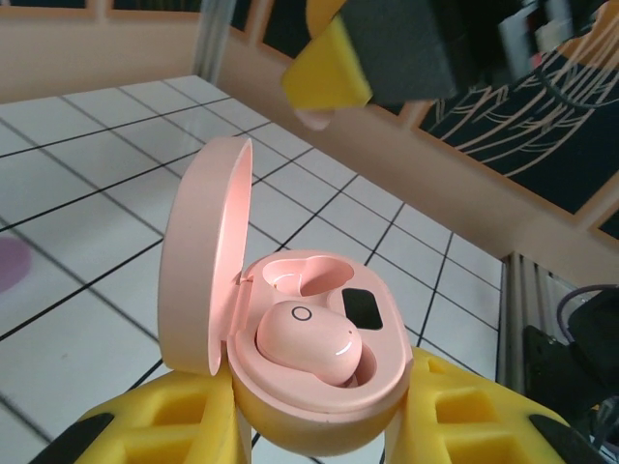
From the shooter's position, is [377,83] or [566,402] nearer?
[377,83]

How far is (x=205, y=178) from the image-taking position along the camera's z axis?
69 millimetres

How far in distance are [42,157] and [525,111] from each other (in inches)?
27.47

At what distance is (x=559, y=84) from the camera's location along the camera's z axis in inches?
23.04

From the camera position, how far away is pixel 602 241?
25.63 inches

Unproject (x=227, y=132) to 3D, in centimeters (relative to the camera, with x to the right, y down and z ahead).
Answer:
(-13.6, -17.3, 65.2)

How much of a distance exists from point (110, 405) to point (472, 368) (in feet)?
1.52

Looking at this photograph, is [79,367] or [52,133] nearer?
[79,367]

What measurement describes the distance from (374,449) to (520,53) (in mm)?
318

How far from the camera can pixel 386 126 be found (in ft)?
2.37

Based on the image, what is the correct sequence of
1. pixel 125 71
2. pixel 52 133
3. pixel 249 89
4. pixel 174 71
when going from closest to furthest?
pixel 52 133 → pixel 125 71 → pixel 174 71 → pixel 249 89

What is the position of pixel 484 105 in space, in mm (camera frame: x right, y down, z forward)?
(297, -216, 640)

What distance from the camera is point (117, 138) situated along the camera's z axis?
0.52 meters

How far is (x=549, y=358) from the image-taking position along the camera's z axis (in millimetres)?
457

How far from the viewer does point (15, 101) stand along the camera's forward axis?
51.4 centimetres

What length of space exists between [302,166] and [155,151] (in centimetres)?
24.0

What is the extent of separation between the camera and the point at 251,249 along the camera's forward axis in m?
0.46
